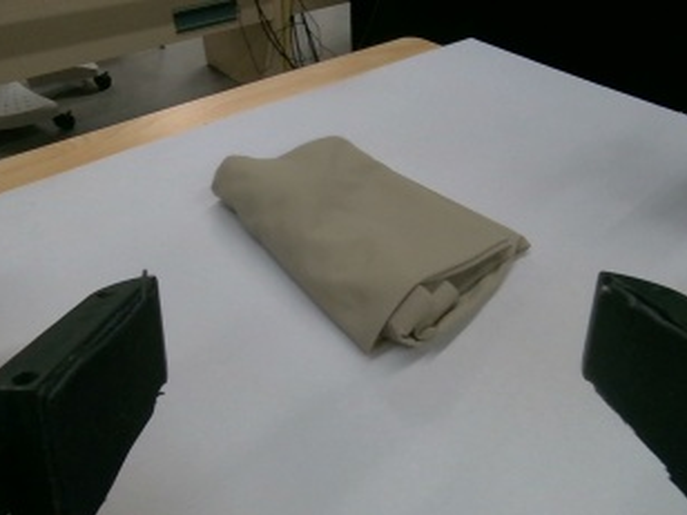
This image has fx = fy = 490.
So how long's the beige cloth located at (398, 259), in centimetres?
20.2cm

Need depth of the beige cloth located at (398, 259) from the camera. I need it in centimetres.
28.1cm

